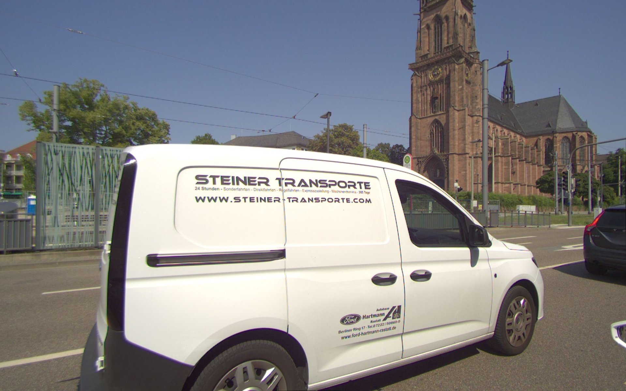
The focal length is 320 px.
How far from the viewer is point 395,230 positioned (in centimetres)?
241

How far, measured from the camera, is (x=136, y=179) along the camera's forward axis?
1.66m

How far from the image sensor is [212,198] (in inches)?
72.9

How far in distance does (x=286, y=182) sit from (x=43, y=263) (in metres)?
8.52

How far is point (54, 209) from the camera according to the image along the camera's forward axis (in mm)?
8153

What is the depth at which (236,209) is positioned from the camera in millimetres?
1844

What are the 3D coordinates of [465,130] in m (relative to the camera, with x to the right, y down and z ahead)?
(31.42, -13.51, 67.30)

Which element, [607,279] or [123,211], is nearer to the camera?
[123,211]

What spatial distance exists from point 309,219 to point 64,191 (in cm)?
892

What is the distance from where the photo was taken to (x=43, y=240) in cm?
799

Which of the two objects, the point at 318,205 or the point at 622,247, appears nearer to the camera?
the point at 318,205

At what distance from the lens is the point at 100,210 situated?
5.07 feet

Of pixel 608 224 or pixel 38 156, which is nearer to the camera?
pixel 608 224

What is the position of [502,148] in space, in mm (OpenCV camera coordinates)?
(41405, -10485, 71117)

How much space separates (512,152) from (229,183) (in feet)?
282

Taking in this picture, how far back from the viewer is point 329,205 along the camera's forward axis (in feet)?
7.18

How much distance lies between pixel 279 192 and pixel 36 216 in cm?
897

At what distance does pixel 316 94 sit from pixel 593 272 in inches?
286

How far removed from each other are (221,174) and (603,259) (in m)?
7.59

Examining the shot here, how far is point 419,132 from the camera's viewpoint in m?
74.4

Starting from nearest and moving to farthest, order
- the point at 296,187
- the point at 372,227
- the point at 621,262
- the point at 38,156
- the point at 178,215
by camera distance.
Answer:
the point at 178,215 → the point at 296,187 → the point at 372,227 → the point at 621,262 → the point at 38,156

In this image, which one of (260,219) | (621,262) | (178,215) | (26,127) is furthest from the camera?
(26,127)

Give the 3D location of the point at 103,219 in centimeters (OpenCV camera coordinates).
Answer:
(-101, 10, 153)
